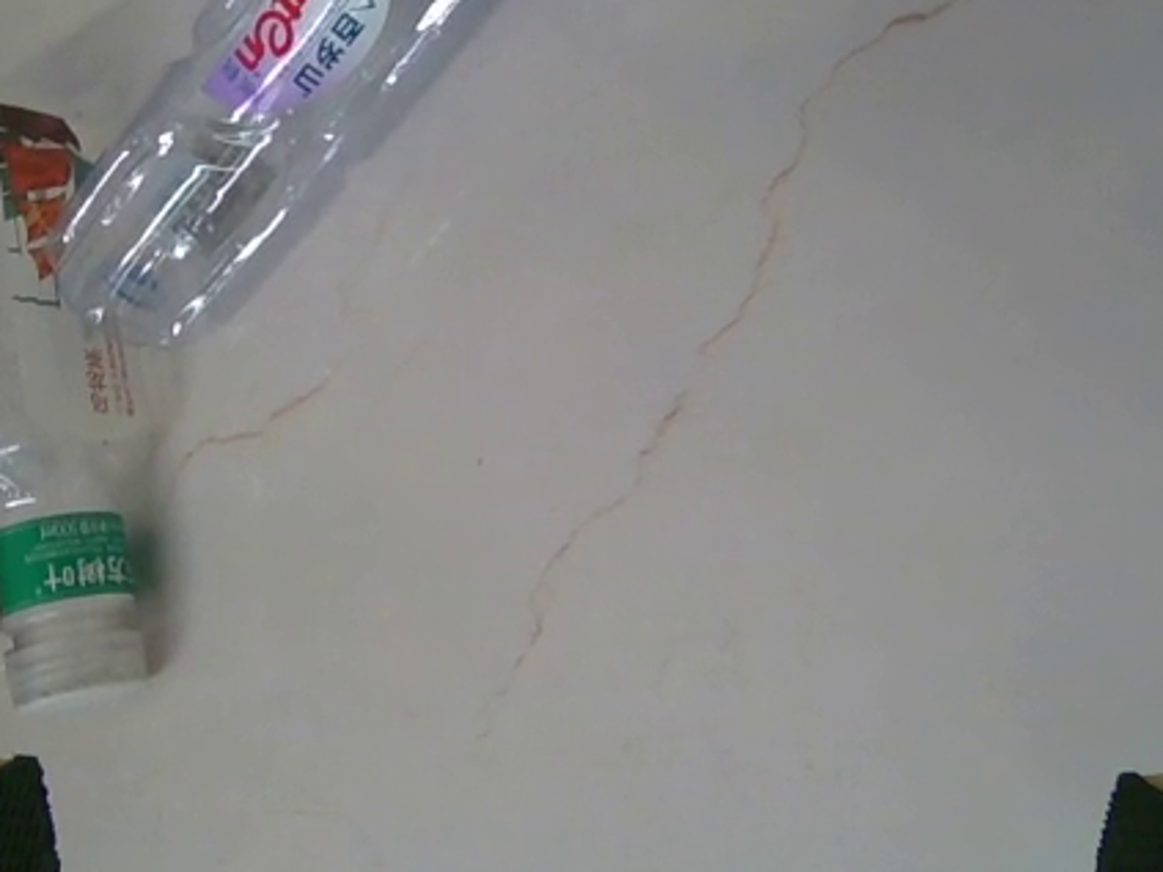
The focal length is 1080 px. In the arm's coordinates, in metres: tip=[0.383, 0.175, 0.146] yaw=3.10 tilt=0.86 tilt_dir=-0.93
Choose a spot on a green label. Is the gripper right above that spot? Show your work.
Green label: pixel (59, 557)
Spot straight below the gripper: (1001, 709)
Error right in the image ≈ -0.267 m
Error up in the image ≈ 0.033 m
Image right, in the arm's axes = (cos(yaw), sin(yaw)) = (cos(3.10), sin(3.10)) = (-0.999, 0.042)
Image up, in the arm's axes = (-sin(yaw), cos(yaw)) = (-0.042, -0.999)
Move = error right × image right + error up × image up = -0.267 × (-0.999, 0.042) + 0.033 × (-0.042, -0.999) = (0.265, -0.044) m
Target = tip + move = (0.383, 0.175) + (0.265, -0.044) = (0.648, 0.131) m
Distance to move = √(0.265² + (-0.044)²) = 0.269 m
Lined up (within 0.02 m)? 0.269 ≥ 0.02, so no
